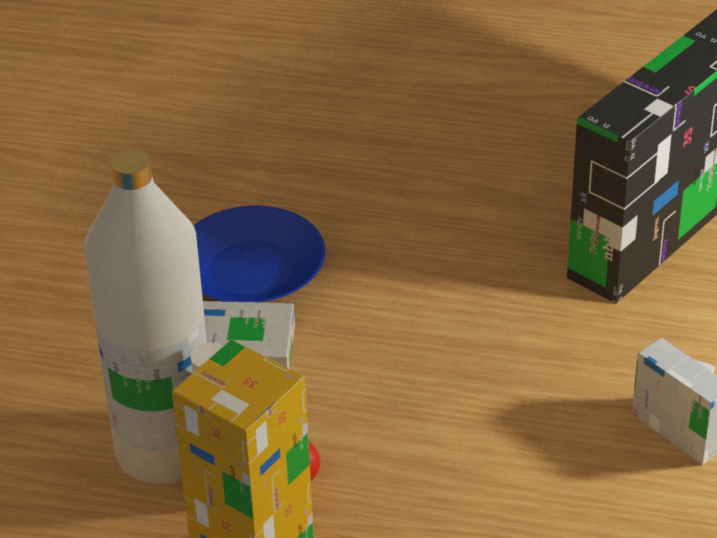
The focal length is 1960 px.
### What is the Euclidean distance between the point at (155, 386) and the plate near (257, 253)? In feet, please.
Approximately 1.0 feet

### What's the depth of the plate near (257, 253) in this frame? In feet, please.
Approximately 6.2 feet

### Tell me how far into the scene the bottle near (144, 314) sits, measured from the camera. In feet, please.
Approximately 5.0 feet

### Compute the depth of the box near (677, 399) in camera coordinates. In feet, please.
Approximately 5.4 feet

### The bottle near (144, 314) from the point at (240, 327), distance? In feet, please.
Approximately 0.8 feet

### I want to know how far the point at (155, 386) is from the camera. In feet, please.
Approximately 5.2 feet

